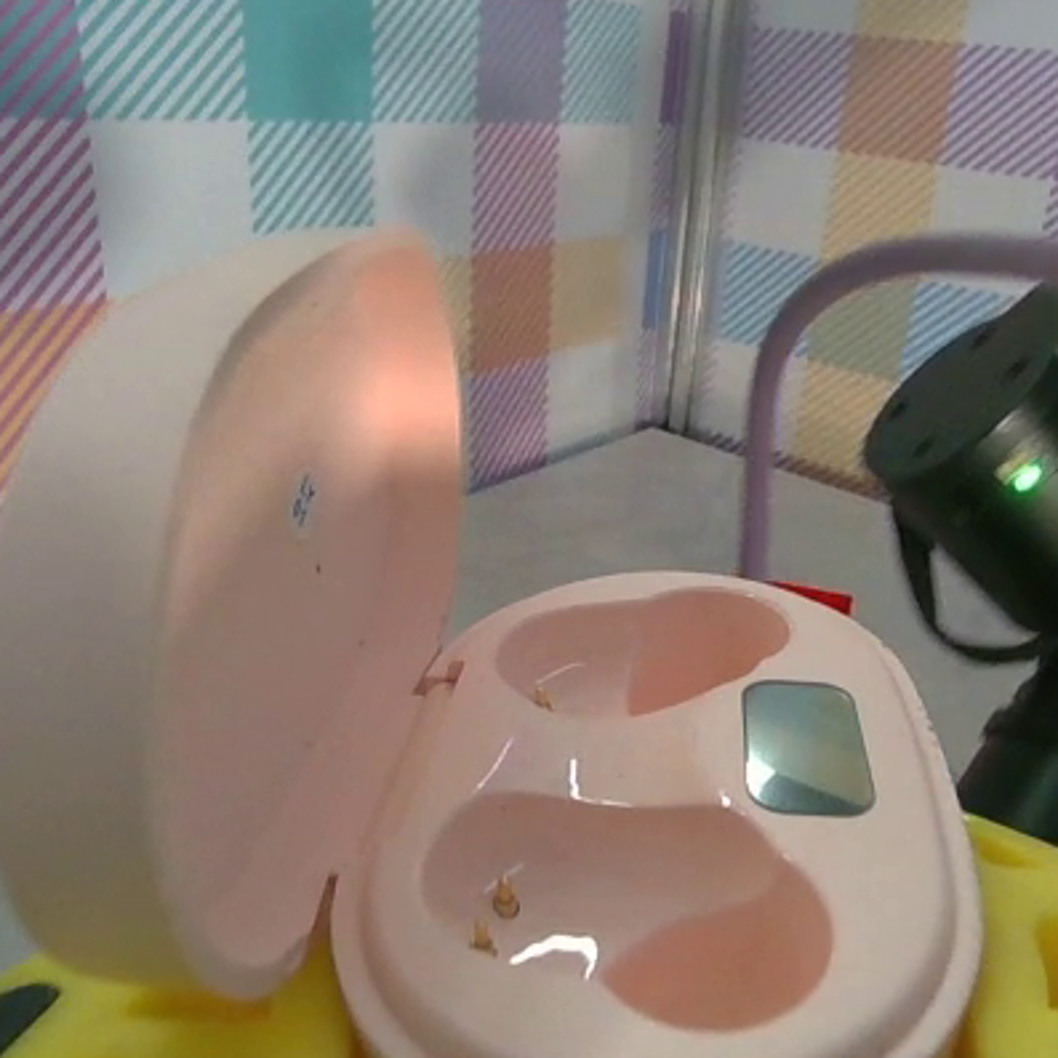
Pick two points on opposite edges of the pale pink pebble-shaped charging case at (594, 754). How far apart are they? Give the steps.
Physical span ≈ 5.5 cm
Edges: (6, 497), (980, 923)
Apparent span = √((980 - 6)² + (923 - 497)²) = 1063 px
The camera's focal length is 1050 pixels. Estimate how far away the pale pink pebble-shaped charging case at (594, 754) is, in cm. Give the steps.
Distance from the camera = focal length · physical span / apparent span = 1050 · 5.5 / 1063 = 5.4 cm
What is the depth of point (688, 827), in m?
0.06
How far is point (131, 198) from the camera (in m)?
0.53
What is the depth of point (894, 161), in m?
0.83
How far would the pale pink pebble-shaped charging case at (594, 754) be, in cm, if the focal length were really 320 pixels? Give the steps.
Distance from the camera = focal length · physical span / apparent span = 320 · 5.5 / 1063 = 1.7 cm
